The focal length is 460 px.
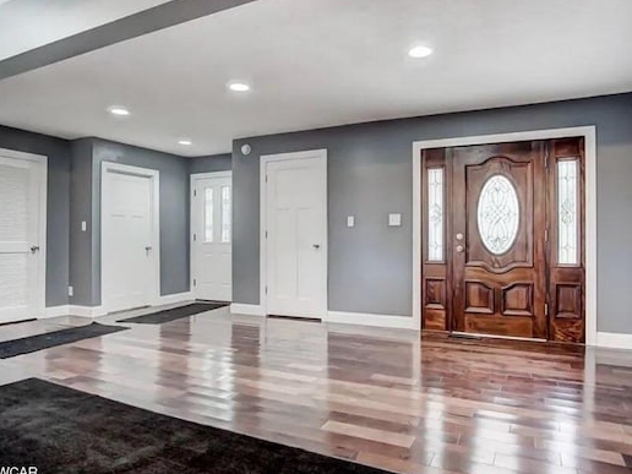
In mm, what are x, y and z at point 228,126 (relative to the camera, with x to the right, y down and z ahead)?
(-1069, -1353, 5765)

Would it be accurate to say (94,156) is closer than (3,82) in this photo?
No

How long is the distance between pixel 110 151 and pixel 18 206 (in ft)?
4.42

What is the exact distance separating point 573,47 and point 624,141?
1.53 m

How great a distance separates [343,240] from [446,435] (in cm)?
345

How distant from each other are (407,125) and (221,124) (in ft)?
7.26

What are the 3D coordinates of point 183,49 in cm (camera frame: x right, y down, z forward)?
(-95, -135, 340)

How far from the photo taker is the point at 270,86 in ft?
13.8

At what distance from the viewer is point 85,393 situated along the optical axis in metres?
3.15

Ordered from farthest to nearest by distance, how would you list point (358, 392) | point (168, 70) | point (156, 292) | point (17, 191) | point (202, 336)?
point (156, 292) → point (17, 191) → point (202, 336) → point (168, 70) → point (358, 392)

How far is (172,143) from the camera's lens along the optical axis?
6.86 metres

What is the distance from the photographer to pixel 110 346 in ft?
14.9

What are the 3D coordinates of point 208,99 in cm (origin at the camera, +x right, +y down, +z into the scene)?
(-105, -135, 463)

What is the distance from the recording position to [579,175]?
14.6 feet

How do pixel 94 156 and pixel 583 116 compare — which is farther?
pixel 94 156

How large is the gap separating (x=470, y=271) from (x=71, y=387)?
3764mm

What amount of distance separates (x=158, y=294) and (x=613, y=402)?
634 cm

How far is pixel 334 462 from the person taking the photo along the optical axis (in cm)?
211

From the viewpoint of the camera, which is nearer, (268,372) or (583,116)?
(268,372)

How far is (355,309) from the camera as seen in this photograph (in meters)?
5.56

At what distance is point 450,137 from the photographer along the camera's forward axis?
5.01m

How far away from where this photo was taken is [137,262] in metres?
7.13

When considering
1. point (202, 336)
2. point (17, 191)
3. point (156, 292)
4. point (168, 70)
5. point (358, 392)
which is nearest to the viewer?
point (358, 392)
